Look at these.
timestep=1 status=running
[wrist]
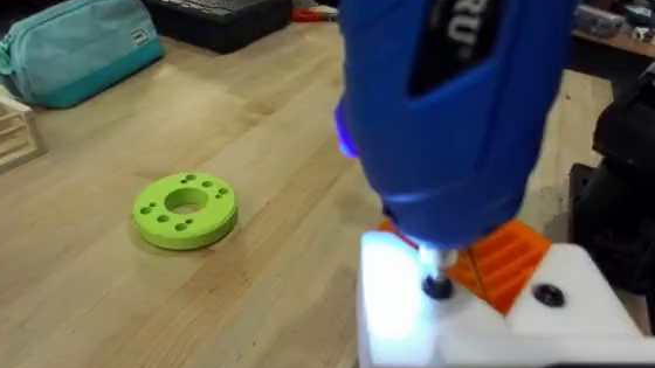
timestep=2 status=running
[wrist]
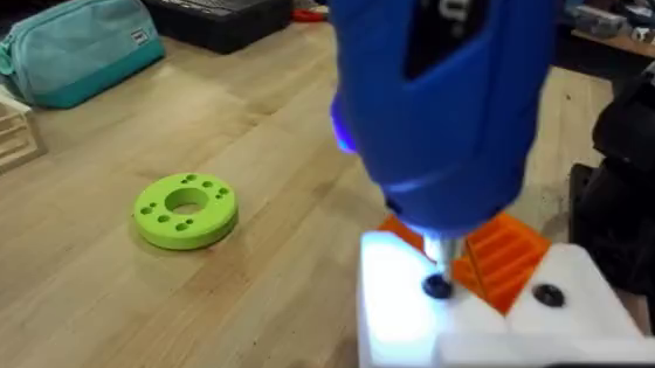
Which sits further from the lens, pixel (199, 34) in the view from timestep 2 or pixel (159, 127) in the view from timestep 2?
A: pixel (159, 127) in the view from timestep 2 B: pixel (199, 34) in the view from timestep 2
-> B
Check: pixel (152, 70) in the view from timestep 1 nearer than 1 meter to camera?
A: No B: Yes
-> B
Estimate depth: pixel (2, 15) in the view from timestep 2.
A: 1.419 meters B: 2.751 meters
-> A
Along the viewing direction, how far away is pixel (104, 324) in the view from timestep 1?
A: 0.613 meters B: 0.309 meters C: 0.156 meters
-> B
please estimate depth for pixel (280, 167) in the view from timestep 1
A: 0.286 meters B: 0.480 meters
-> B
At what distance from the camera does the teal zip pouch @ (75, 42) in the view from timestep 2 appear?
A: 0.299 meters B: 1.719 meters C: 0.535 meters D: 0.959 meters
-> C
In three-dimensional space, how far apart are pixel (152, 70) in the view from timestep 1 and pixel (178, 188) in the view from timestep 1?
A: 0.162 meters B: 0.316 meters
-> B
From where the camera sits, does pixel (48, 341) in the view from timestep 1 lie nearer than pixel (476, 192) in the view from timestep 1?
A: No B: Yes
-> A
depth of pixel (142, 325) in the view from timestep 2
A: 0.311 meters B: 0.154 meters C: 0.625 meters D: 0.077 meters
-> A
